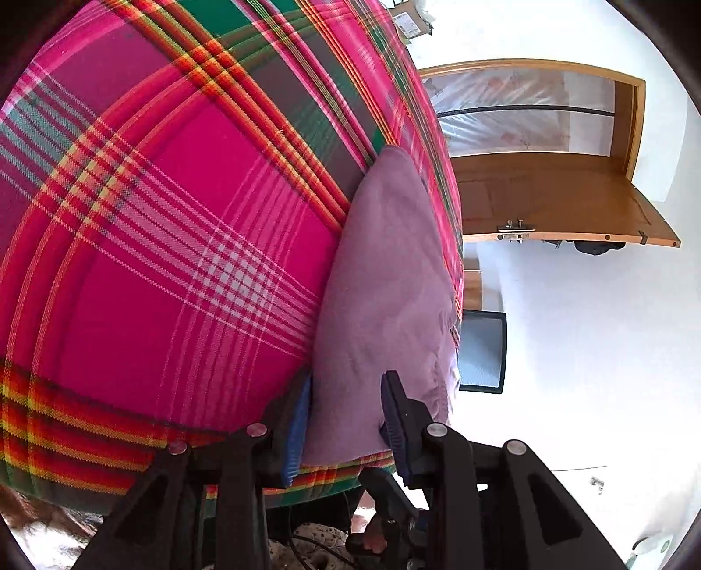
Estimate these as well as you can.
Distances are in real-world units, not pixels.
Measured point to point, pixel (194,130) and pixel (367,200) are 0.114 meters apart.
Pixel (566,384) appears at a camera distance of 1.036 meters.
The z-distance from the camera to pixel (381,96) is 0.226 meters.
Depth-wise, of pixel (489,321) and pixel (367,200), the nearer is pixel (367,200).
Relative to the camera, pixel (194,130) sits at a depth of 0.072 meters.
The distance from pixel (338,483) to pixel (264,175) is 0.190 meters.
